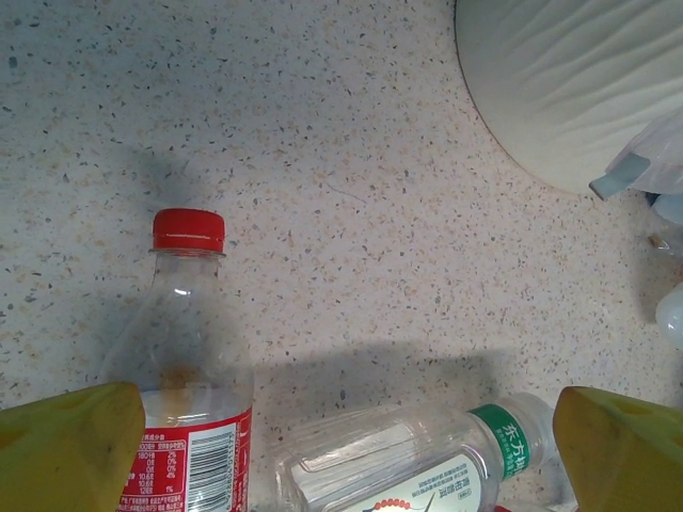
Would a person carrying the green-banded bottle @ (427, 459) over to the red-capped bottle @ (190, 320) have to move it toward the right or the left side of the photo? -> Left
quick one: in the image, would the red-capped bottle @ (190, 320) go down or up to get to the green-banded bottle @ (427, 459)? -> Down
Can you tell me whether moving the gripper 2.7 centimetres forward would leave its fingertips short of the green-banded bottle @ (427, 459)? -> Yes
